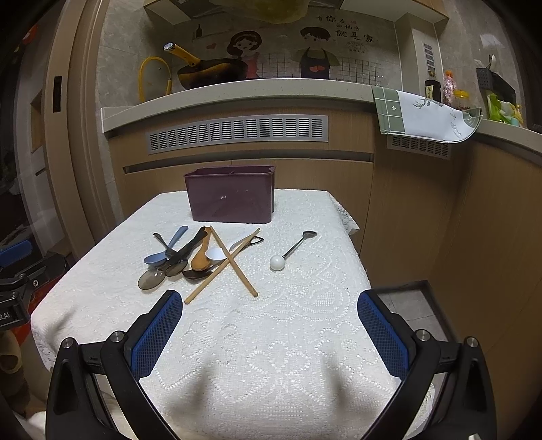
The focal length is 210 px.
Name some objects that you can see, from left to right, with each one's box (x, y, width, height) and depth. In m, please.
- white lace tablecloth: [32, 190, 366, 250]; 0.171 m
- blue spoon: [144, 226, 44, 41]; 0.297 m
- black frying pan: [164, 43, 84, 46]; 0.597 m
- purple plastic utensil holder: [184, 165, 91, 59]; 0.401 m
- wooden spoon: [190, 227, 21, 44]; 0.301 m
- white spoon: [205, 237, 41, 25]; 0.322 m
- metal spoon with white ball: [270, 230, 47, 41]; 0.291 m

